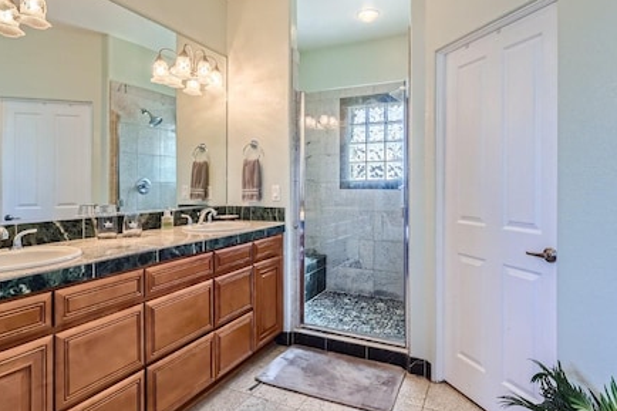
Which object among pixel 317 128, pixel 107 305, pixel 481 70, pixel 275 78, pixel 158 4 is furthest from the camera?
pixel 317 128

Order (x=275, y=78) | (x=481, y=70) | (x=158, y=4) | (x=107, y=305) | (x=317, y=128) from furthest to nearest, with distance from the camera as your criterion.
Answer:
(x=317, y=128) → (x=275, y=78) → (x=158, y=4) → (x=481, y=70) → (x=107, y=305)

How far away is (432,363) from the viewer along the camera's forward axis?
2371mm

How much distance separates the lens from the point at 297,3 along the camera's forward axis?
119 inches

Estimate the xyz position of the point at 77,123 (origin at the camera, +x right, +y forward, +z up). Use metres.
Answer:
(-1.28, 2.05, 0.46)

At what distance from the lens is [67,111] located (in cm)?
201

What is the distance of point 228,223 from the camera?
9.07 feet

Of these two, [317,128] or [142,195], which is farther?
[317,128]

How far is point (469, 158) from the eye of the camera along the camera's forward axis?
209 cm

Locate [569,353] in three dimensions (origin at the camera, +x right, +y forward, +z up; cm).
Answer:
(104, 152, -58)

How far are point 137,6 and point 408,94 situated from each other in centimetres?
180

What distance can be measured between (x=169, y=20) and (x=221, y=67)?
0.55 meters

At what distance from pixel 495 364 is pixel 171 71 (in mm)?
2663

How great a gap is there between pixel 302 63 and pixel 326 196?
5.06 ft

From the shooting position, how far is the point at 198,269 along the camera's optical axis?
2016 millimetres

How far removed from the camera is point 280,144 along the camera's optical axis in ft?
9.27

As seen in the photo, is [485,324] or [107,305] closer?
[107,305]

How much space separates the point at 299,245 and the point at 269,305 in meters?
0.52

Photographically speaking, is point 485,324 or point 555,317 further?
point 485,324

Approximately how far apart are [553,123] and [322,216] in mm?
2610

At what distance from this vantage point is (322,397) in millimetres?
2192

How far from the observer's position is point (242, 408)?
82.1 inches

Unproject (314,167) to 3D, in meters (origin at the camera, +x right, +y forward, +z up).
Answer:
(0.07, 3.97, 0.42)
